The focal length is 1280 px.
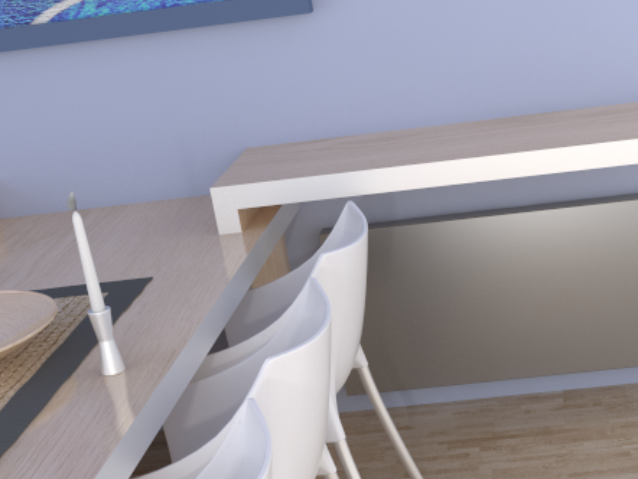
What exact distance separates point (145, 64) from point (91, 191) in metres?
0.41

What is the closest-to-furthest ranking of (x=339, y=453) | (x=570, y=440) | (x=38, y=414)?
(x=38, y=414), (x=339, y=453), (x=570, y=440)

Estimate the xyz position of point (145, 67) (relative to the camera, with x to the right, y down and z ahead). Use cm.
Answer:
(-48, -48, 368)

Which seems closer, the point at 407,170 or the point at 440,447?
the point at 407,170

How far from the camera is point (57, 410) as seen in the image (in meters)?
2.29

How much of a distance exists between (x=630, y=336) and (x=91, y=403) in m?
1.83

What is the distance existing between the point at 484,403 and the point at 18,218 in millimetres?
1460

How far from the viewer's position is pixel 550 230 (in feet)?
11.6

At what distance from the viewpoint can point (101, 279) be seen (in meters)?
3.07

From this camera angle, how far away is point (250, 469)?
2.00 metres

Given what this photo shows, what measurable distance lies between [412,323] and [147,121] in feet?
3.08

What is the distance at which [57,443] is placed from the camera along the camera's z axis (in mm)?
2147

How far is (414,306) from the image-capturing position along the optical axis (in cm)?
368

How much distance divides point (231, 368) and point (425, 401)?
1.32 meters

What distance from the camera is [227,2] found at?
352cm

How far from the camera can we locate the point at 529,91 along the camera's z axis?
3531 millimetres

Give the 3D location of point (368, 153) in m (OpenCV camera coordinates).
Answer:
(0.13, -0.22, 3.37)

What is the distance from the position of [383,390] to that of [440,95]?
0.88m

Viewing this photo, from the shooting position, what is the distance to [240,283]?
9.75 feet

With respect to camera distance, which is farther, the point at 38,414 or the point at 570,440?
the point at 570,440

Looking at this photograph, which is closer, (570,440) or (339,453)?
(339,453)

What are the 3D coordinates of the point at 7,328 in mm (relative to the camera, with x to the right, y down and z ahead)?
(-624, 182, 2676)

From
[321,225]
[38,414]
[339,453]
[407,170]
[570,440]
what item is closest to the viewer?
[38,414]
